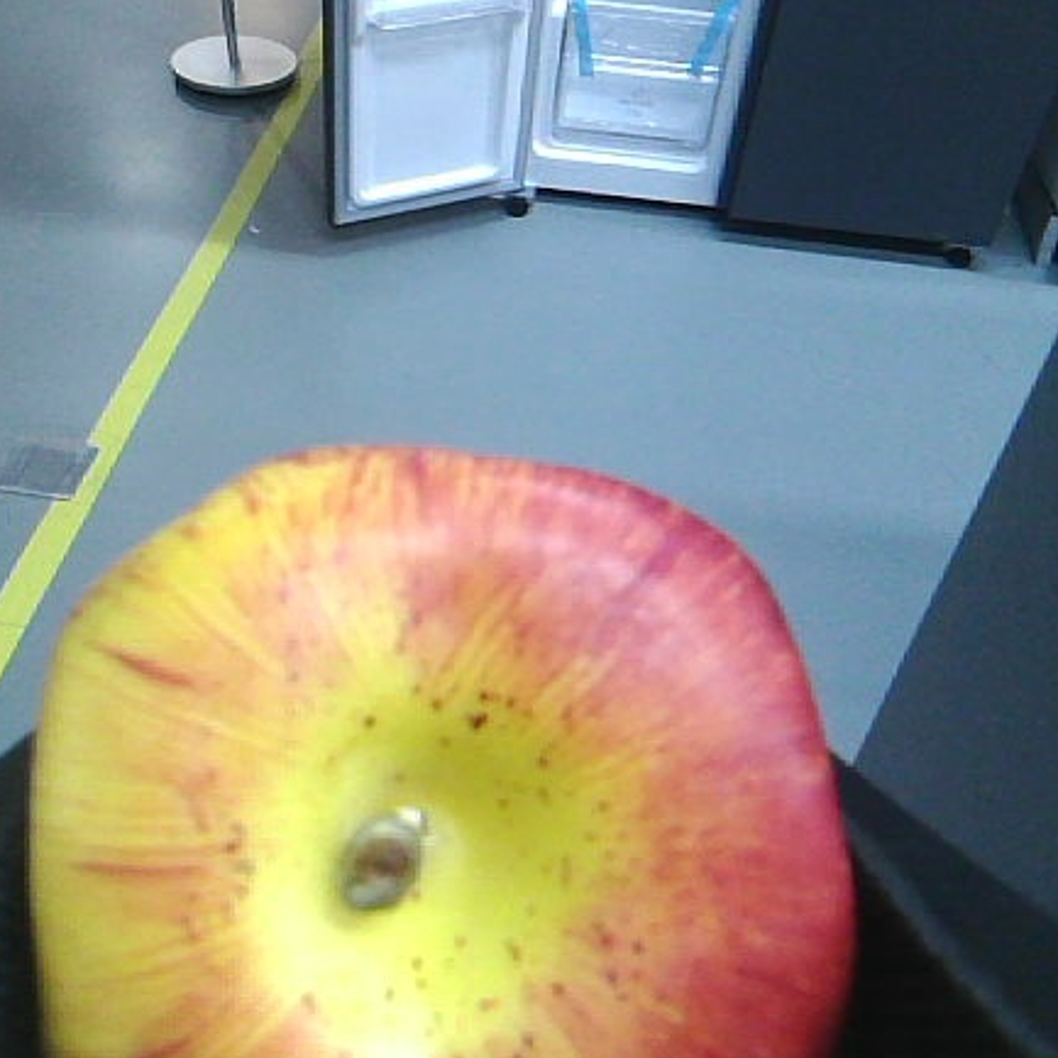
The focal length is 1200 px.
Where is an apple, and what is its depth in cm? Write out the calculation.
Position in the image: (438, 819)
Edges: (32, 789), (834, 789)
Apparent size = 834 − 32 = 802 px
Real size ≈ 6.0 cm
Distance = focal length × real size / apparent size = 1200 × 6.0 / 802 = 9.0 cm
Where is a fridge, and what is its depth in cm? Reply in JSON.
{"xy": [514, 79], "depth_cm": 211.4}
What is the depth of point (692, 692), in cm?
9.2
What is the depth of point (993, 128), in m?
2.060
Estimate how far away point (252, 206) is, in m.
2.282
